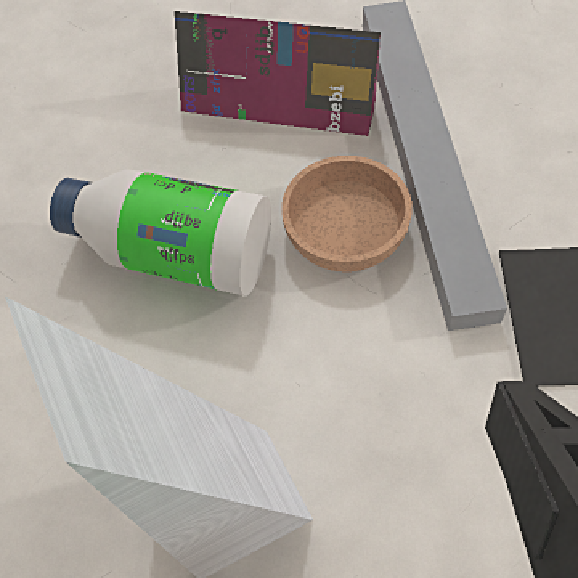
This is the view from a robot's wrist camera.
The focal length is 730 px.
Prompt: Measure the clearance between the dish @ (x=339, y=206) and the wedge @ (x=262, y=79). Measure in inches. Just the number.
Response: 1.3

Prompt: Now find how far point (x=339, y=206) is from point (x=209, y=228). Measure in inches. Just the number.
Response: 3.5

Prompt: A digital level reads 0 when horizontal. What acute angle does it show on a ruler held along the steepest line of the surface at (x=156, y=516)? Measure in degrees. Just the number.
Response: 90

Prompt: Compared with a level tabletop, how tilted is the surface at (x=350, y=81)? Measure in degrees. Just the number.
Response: 69

